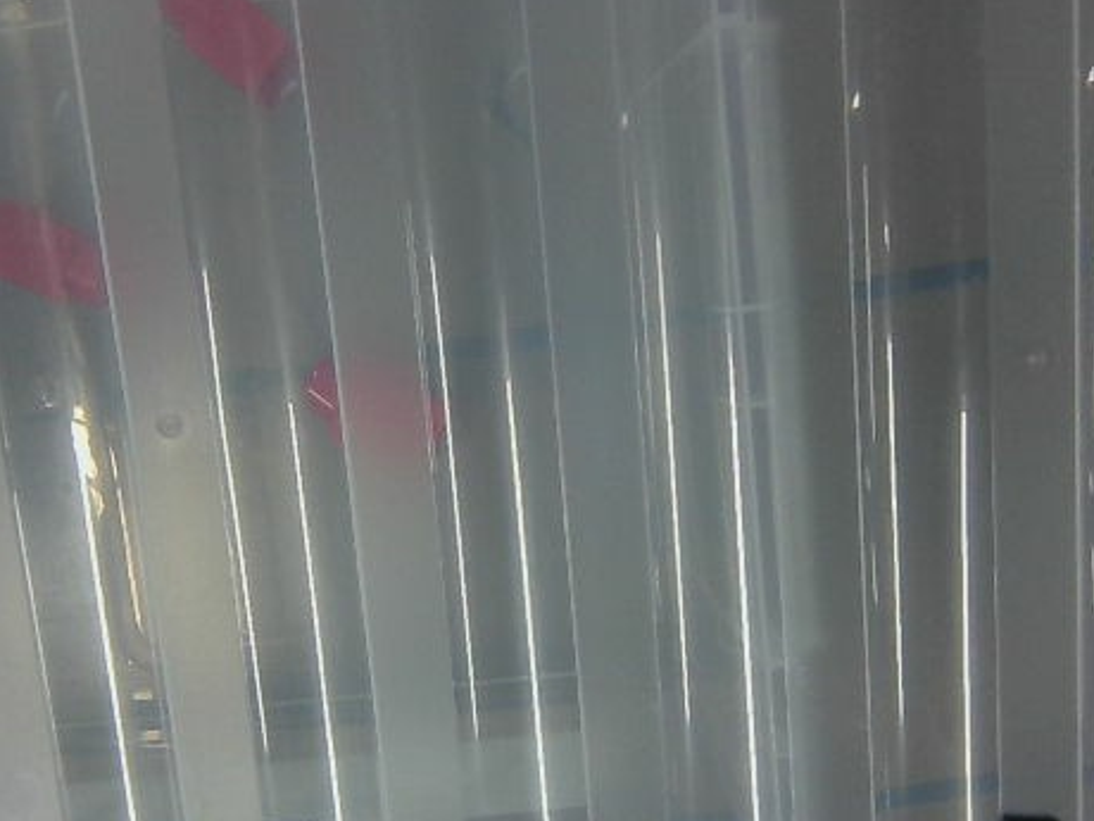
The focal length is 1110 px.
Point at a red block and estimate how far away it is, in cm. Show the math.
Position in the image: (215, 17)
Endpoints: (203, 60), (254, 3)
Size in pixels = sqrt((254 - 203)^2 + (60 - 3)^2) = 76 px
Actual size ≈ 3.1 cm
Depth = focal length * actual size / size in pixels = 1110 * 3.1 / 76 = 45.3 cm
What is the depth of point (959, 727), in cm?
52.6
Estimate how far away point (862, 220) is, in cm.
48.7
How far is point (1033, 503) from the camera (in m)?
0.508
